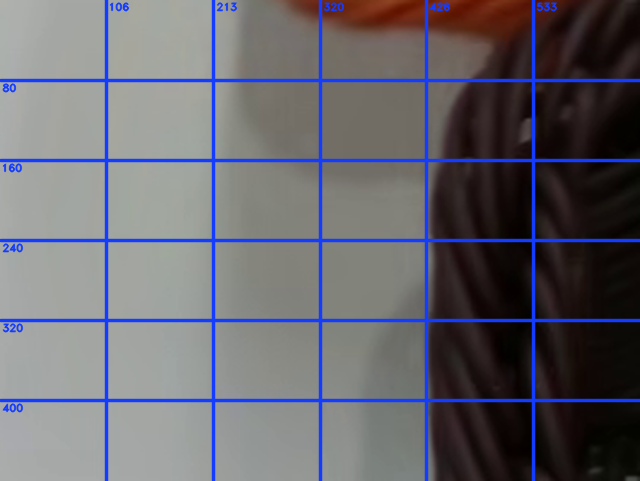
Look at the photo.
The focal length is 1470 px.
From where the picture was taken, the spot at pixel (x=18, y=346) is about 40.0 cm away.
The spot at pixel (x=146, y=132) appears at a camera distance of 41.0 cm.
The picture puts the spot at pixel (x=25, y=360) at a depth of 39.8 cm.
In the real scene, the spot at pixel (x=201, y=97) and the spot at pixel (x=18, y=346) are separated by 8.6 cm, point to point.
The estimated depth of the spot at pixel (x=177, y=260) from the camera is 39.3 cm.
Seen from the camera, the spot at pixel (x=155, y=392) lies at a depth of 38.1 cm.
